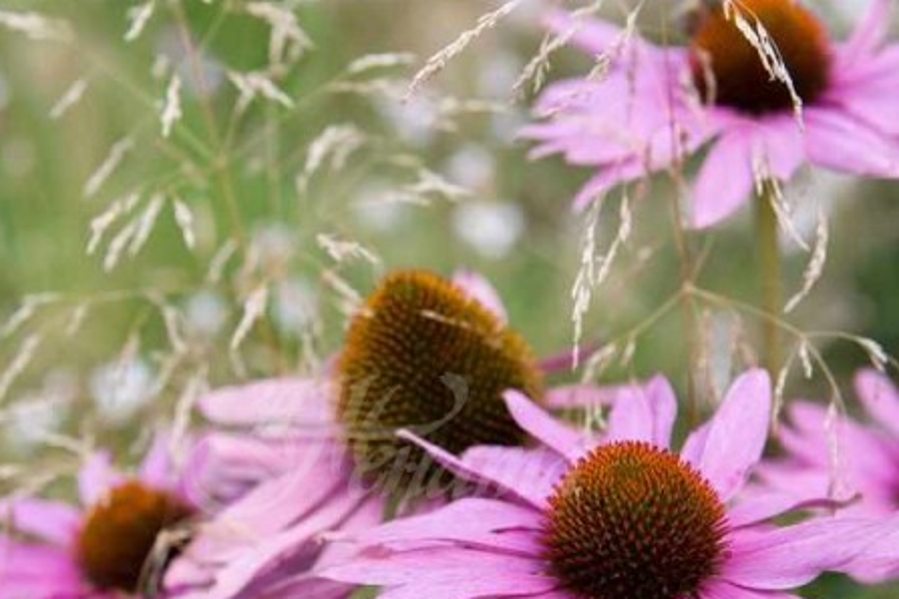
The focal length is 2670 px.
(1) I need the width of the bristly seed cone located at 427,376.
Solution: Around 0.036 m across.
(2) Give the depth of the pink coneflower flower located at 356,461 relative to the camera.
Solution: The depth is 0.473 m.
